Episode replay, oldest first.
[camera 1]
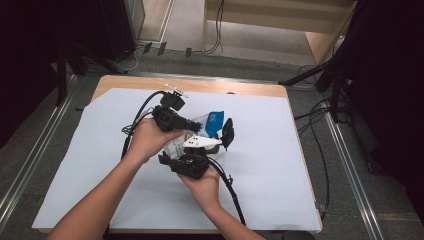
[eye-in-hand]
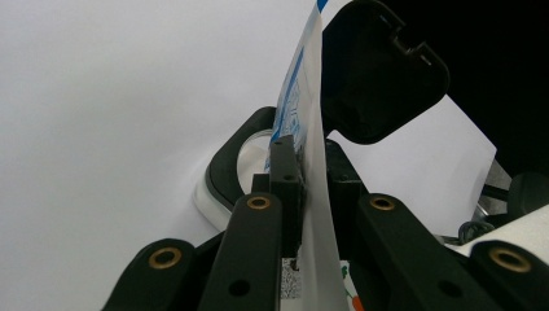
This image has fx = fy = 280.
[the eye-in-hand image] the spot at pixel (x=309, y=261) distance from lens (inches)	3.3
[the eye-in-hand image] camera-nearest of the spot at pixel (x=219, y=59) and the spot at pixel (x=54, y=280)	spot at pixel (x=54, y=280)
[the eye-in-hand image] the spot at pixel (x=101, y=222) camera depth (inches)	7.9
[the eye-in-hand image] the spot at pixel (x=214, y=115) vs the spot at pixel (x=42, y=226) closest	spot at pixel (x=42, y=226)
